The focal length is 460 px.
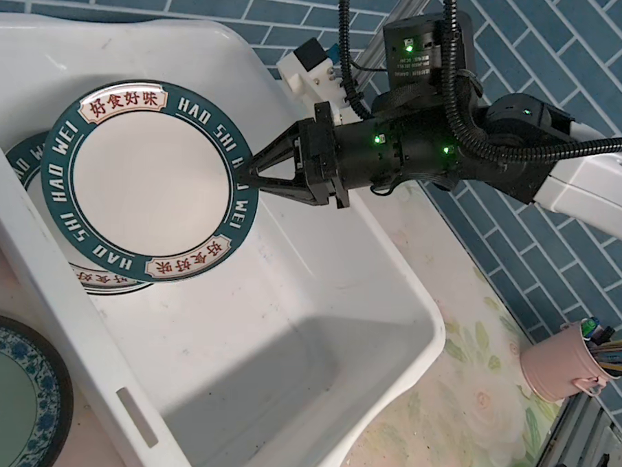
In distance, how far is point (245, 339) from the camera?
20.04 inches

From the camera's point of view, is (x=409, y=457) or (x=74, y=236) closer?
(x=74, y=236)

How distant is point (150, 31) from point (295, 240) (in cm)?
26.1

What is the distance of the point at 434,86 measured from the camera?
1.191ft

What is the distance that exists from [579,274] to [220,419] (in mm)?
670

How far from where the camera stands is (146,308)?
469mm

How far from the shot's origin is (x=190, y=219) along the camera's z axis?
439 mm

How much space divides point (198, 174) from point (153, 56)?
0.145m

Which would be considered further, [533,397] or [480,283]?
[480,283]

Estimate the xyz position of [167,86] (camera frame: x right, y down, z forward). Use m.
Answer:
(-0.133, -0.127, 0.439)

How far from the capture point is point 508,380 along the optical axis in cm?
72.4

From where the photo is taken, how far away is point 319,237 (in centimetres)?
54.2

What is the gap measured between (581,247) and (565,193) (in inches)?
20.64

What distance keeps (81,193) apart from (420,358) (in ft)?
1.098

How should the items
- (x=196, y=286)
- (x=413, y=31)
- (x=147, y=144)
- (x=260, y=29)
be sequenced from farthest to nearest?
1. (x=260, y=29)
2. (x=196, y=286)
3. (x=147, y=144)
4. (x=413, y=31)

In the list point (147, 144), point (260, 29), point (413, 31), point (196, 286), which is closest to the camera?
point (413, 31)

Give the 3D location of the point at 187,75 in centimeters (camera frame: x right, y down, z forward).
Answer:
(-14.1, -16.9, 54.5)

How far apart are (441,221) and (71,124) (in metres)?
0.645

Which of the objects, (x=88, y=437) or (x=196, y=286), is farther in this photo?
(x=196, y=286)

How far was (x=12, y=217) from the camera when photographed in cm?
30.2

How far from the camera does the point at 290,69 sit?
1.438 feet

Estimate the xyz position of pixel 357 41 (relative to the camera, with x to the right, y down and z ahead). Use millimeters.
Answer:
(92, -349, 912)

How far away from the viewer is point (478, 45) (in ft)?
2.727
